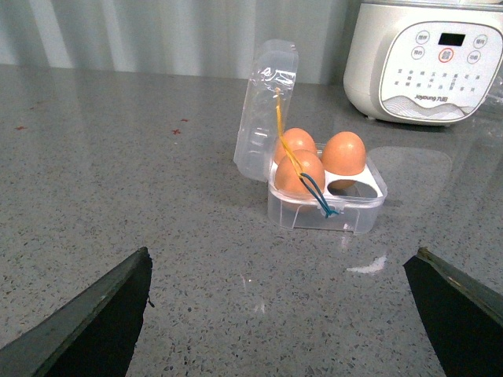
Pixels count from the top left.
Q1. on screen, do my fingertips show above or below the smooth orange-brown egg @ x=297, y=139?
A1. Below

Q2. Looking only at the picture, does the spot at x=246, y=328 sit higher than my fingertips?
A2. No

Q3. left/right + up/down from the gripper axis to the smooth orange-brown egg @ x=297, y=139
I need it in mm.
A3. Right by 34 millimeters, down by 31 millimeters

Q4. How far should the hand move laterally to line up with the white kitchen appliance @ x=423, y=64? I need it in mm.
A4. Right by 228 millimeters

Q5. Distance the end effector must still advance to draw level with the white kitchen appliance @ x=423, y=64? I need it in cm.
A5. 38 centimeters

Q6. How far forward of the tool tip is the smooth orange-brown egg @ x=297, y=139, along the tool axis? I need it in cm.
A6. 19 centimeters

